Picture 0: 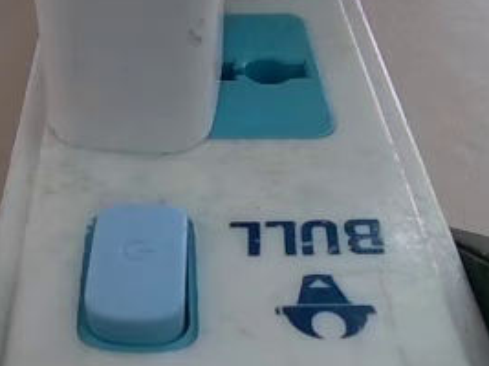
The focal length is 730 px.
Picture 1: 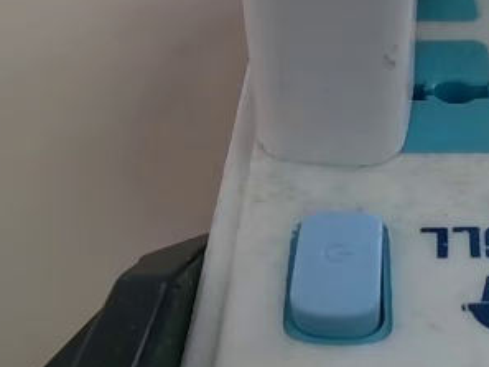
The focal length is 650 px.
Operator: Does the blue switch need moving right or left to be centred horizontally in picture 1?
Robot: left
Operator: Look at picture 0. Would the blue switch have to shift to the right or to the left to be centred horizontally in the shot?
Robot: right
